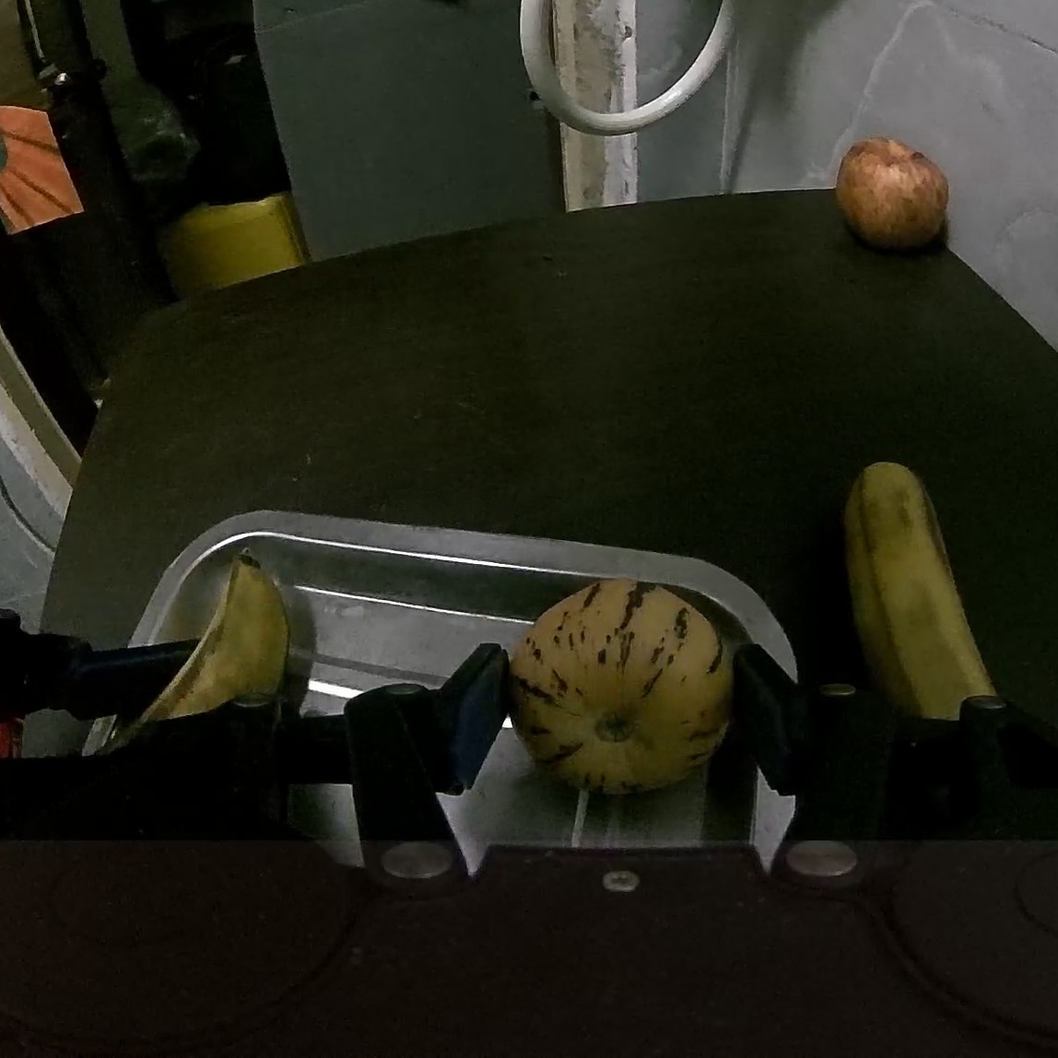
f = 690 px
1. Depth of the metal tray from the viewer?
20.9 centimeters
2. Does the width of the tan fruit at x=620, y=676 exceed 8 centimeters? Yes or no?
no
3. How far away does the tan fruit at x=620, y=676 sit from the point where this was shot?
12.7 centimeters
